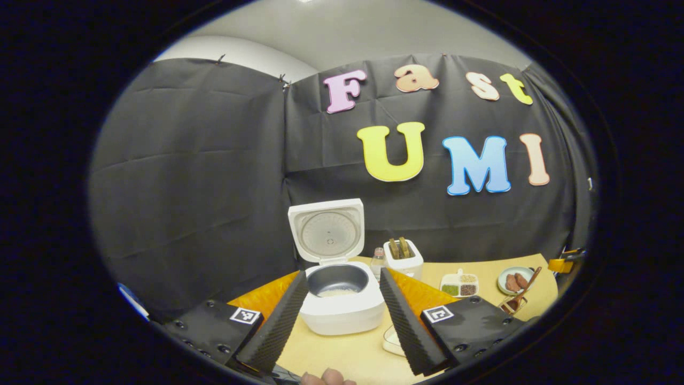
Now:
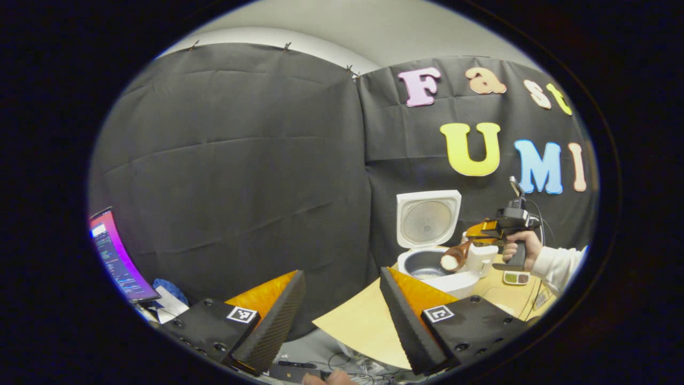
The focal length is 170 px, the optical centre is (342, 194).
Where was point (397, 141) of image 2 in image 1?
[314, 150]
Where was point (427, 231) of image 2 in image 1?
[332, 244]
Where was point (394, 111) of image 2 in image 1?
[314, 119]
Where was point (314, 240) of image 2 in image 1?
[231, 255]
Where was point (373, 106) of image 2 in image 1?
[295, 115]
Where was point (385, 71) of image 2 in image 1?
[313, 78]
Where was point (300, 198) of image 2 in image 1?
[212, 212]
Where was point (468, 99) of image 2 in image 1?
[392, 99]
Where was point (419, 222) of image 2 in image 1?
[319, 235]
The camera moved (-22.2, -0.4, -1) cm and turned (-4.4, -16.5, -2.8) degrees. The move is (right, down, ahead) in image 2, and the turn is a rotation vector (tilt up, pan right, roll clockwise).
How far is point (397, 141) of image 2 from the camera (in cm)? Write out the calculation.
Match in image 1: (314, 150)
Lens distortion: too large to triangulate
Depth ≈ 102.9 cm
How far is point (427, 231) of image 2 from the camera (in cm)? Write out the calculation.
Match in image 1: (332, 244)
Lens distortion: too large to triangulate
Depth ≈ 63.8 cm
